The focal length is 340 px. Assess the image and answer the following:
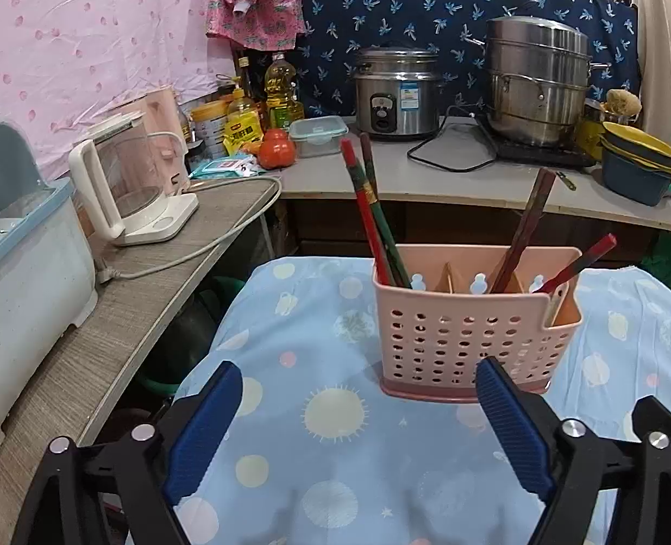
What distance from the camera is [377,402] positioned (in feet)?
1.06

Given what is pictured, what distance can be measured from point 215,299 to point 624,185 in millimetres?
972

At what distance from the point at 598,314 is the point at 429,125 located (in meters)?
0.69

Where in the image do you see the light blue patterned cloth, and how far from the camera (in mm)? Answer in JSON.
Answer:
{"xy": [345, 459], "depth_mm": 277}

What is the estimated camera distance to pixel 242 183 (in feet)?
2.19

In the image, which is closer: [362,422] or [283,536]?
[283,536]

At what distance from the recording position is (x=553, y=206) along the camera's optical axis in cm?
53.9

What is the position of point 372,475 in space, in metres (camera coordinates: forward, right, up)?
(0.262, 0.031, -0.184)

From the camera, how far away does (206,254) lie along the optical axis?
1.541ft

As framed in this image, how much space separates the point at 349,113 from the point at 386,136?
1.263ft

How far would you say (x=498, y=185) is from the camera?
0.62 metres

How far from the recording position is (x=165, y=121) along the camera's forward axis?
54.8 centimetres

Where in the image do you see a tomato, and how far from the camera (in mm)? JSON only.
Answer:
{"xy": [277, 150], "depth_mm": 757}

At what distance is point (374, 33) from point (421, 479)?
45.94 inches

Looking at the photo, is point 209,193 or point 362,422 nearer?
point 362,422

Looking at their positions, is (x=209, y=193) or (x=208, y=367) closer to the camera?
(x=208, y=367)

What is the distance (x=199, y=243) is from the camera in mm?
497

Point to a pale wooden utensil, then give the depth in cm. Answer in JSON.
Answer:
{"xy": [557, 305], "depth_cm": 26.9}

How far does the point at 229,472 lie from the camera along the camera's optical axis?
0.27m

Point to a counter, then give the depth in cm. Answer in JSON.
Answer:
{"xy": [454, 182], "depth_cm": 63.4}

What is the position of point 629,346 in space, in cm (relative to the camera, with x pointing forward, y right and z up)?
(29.1, 36.7, -9.6)

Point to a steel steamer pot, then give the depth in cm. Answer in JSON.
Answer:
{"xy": [538, 79], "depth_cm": 55.5}

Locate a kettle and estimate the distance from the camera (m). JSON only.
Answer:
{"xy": [128, 182], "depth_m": 0.589}
